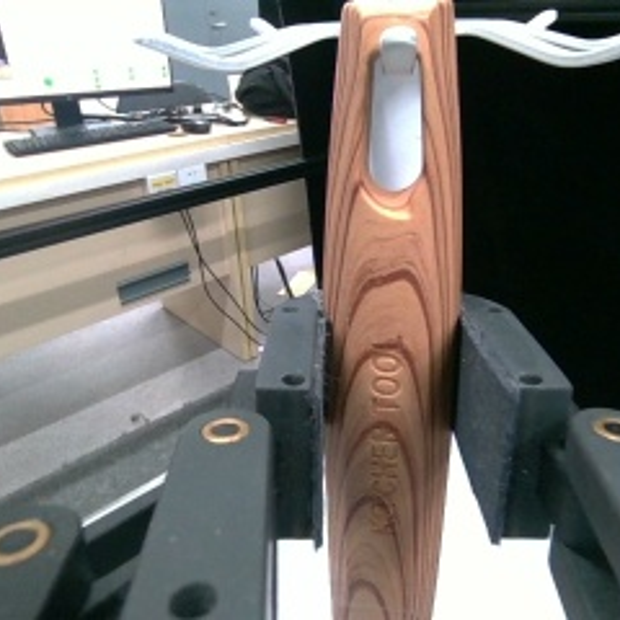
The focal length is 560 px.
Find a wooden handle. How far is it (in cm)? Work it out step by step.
Location: (391, 321)
Edges: (326, 310), (458, 310)
Apparent size = 458 − 326 = 132 px
Physical size ≈ 2.3 cm
Depth = focal length × physical size / apparent size = 560 × 2.3 / 132 = 9.8 cm
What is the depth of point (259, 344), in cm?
188.8
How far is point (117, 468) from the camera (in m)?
1.48
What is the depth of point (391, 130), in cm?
9.1
